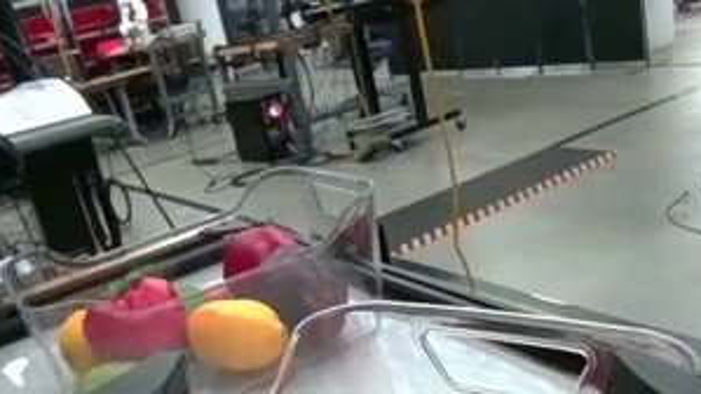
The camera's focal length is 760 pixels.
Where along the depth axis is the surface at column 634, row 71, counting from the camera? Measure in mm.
About 5394 mm.
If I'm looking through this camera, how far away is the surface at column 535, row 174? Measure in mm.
About 3713 mm.
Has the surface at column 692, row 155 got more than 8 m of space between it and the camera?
No.
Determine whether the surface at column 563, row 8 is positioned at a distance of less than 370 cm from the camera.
No.
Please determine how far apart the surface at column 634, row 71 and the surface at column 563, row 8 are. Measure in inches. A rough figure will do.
About 26 in.
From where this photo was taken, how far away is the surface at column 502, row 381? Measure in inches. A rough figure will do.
About 18 in.
